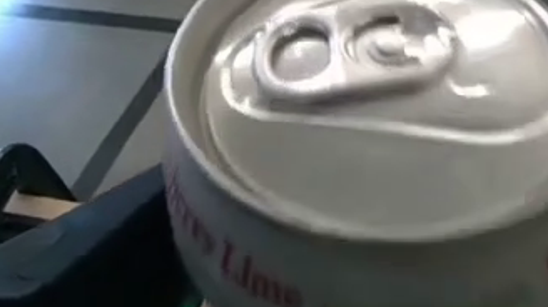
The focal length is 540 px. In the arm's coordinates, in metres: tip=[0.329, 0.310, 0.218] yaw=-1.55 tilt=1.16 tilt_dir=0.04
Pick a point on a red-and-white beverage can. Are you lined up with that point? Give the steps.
Red-and-white beverage can: at (398, 92)
Spot straight below the gripper: (392, 175)
Offset right in the image ≈ -0.001 m
Offset up in the image ≈ -0.013 m, after correcting for the viewing angle (in raw pixels, the point is above the landing spot)
Image right, in the arm's axes = (cos(yaw), sin(yaw)) = (cos(-1.55), sin(-1.55)) = (0.021, -1.000)
Image up, in the arm's axes = (-sin(yaw), cos(yaw)) = (1.000, 0.021)
Move = offset right × image right + offset up × image up = -0.001 × (0.021, -1.000) + (-0.013) × (1.000, 0.021) = (-0.013, 0.001) m
Goal = tip + move = (0.329, 0.310) + (-0.013, 0.001) = (0.316, 0.311) m
Length of the move = √((-0.013)² + 0.001²) = 0.013 m
Lined up (within 0.02 m)? 0.013 < 0.02, so yes
